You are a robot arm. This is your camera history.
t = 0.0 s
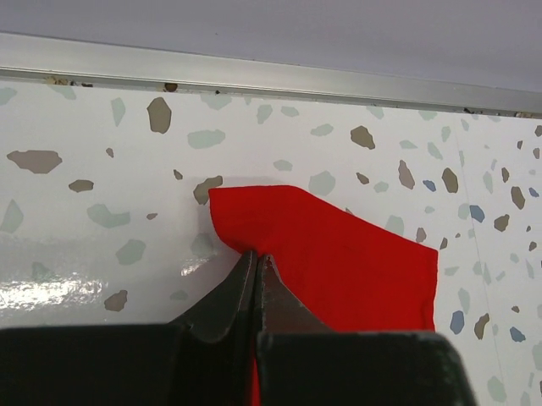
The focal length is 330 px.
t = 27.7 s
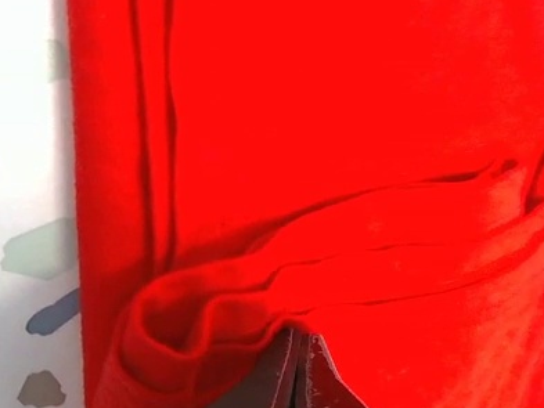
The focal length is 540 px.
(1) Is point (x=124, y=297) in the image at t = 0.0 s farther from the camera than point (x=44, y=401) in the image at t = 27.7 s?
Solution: Yep
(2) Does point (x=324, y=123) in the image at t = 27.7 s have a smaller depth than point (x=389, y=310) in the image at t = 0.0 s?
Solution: Yep
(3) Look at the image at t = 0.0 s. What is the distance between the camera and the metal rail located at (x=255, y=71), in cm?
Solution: 21.8 cm
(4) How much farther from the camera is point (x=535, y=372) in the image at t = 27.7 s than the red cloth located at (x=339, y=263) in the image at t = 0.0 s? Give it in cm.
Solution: 4.2 cm
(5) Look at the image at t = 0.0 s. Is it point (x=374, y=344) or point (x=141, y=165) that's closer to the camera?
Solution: Point (x=374, y=344)
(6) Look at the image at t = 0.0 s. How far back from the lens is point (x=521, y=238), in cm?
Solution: 25.5 cm
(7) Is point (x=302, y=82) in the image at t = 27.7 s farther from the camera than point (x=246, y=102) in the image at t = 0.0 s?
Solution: Nope
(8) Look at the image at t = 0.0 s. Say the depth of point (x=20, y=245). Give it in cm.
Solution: 14.6 cm
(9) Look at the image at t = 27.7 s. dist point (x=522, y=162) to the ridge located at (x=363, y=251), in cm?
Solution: 7.5 cm
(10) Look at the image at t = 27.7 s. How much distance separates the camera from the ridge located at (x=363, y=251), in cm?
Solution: 15.0 cm
